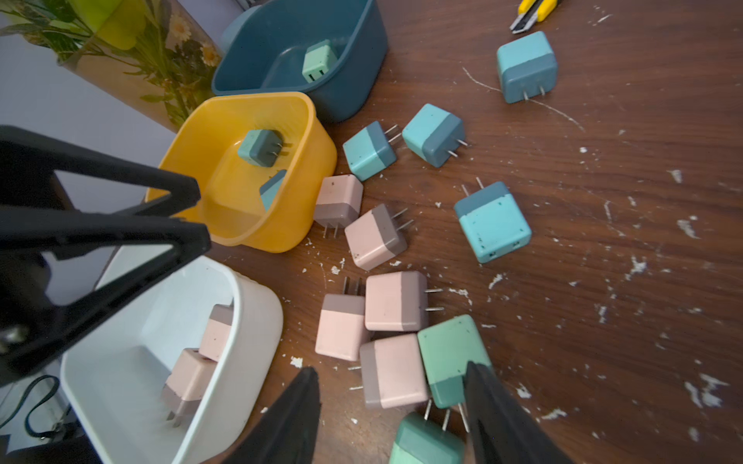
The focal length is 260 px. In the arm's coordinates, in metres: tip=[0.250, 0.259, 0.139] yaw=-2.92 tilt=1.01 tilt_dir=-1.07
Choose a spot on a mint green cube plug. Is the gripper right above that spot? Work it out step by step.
Mint green cube plug: at (449, 353)
Spot straight below the gripper: (440, 382)
Gap right in the picture ≈ 0.008 m
Gap up in the picture ≈ 0.017 m
Picture right, in the arm's axes = (cos(yaw), sin(yaw)) = (cos(-2.92), sin(-2.92)) = (-0.976, -0.220)
Picture up, in the arm's axes = (-sin(yaw), cos(yaw)) = (0.220, -0.976)
Move = gap right · picture right + gap up · picture up = 0.008 · (-0.976, -0.220) + 0.017 · (0.220, -0.976) = (-0.004, -0.018) m
New position = tip + move = (0.250, 0.259) + (-0.004, -0.018) = (0.246, 0.241) m
Length of the move = √((-0.004)² + (-0.018)²) = 0.018 m
Lined up (within 0.02 m)? 0.018 < 0.02, so yes
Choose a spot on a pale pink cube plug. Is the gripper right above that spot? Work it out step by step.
Pale pink cube plug: at (396, 374)
Spot straight below the gripper: (440, 382)
Gap right in the picture ≈ -0.031 m
Gap up in the picture ≈ 0.005 m
Picture right, in the arm's axes = (cos(yaw), sin(yaw)) = (cos(-2.92), sin(-2.92)) = (-0.976, -0.220)
Picture up, in the arm's axes = (-sin(yaw), cos(yaw)) = (0.220, -0.976)
Move = gap right · picture right + gap up · picture up = -0.031 · (-0.976, -0.220) + 0.005 · (0.220, -0.976) = (0.031, 0.002) m
New position = tip + move = (0.250, 0.259) + (0.031, 0.002) = (0.281, 0.261) m
Length of the move = √(0.031² + 0.002²) = 0.031 m
Lined up (within 0.02 m)? 0.031 ≥ 0.02, so no
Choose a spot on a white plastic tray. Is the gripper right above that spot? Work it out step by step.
White plastic tray: at (258, 318)
Spot straight below the gripper: (440, 382)
Gap right in the picture ≈ -0.153 m
Gap up in the picture ≈ 0.045 m
Picture right, in the arm's axes = (cos(yaw), sin(yaw)) = (cos(-2.92), sin(-2.92)) = (-0.976, -0.220)
Picture up, in the arm's axes = (-sin(yaw), cos(yaw)) = (0.220, -0.976)
Move = gap right · picture right + gap up · picture up = -0.153 · (-0.976, -0.220) + 0.045 · (0.220, -0.976) = (0.159, -0.010) m
New position = tip + move = (0.250, 0.259) + (0.159, -0.010) = (0.409, 0.249) m
Length of the move = √(0.159² + (-0.010)²) = 0.159 m
Lined up (within 0.02 m)? 0.159 ≥ 0.02, so no
